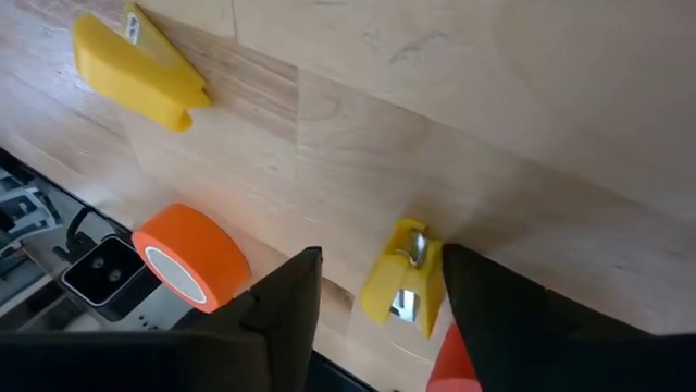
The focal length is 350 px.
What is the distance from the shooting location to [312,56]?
0.295ft

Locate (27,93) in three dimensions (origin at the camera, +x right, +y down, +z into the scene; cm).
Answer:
(-17.3, -5.7, 18.8)

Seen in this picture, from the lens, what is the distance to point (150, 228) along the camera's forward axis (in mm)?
178

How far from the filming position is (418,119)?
0.285 ft

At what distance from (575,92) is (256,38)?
0.078 meters

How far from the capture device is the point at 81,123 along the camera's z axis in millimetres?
181

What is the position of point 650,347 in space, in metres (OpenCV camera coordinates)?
(0.036, 0.018, 0.041)

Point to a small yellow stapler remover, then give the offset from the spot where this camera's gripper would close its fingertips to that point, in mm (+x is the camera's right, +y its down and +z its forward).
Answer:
(405, 285), offset (6, 6, -8)

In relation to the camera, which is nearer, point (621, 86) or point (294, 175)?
point (621, 86)

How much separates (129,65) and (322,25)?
6.4cm

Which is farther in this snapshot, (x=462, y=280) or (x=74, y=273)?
(x=74, y=273)

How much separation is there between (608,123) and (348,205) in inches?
2.94

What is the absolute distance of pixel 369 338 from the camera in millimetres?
175

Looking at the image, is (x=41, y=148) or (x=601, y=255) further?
(x=41, y=148)

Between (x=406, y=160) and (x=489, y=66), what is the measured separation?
3.3cm

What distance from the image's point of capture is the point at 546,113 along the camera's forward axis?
0.236ft

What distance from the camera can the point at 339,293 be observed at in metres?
0.161

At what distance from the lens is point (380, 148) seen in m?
0.098
